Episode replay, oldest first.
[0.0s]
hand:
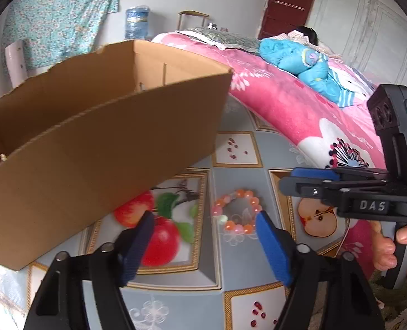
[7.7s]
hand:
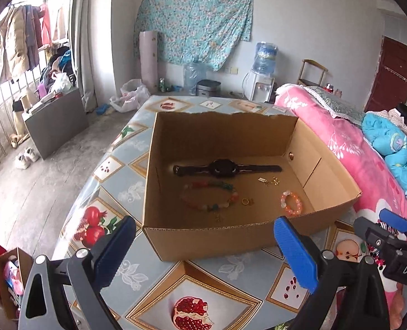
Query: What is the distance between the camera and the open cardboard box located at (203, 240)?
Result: The open cardboard box located at (203, 240) appears at a camera distance of 16.1cm.
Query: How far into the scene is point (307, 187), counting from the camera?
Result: The distance from the camera to point (307, 187) is 30.7cm.
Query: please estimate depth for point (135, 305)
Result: The camera sees point (135, 305) at a depth of 15.3cm.
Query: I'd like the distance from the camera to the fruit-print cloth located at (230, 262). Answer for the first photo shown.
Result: Along the camera's viewing axis, the fruit-print cloth located at (230, 262) is 13.7cm out.
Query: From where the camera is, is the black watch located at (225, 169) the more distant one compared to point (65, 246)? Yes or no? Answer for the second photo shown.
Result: Yes
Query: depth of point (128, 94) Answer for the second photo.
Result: The distance from the camera to point (128, 94) comes out to 144.4cm.
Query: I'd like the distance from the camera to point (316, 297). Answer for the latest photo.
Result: Relative to the camera, point (316, 297) sits at a depth of 3.7cm.
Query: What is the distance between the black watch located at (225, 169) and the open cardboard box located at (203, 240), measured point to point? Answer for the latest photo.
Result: As the crow flies, the black watch located at (225, 169) to the open cardboard box located at (203, 240) is 19.0cm.
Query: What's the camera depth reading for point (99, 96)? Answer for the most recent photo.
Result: Point (99, 96) lies at roughly 150.0cm from the camera.
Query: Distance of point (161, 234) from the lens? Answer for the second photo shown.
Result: Measured from the camera, point (161, 234) is 14.1cm away.
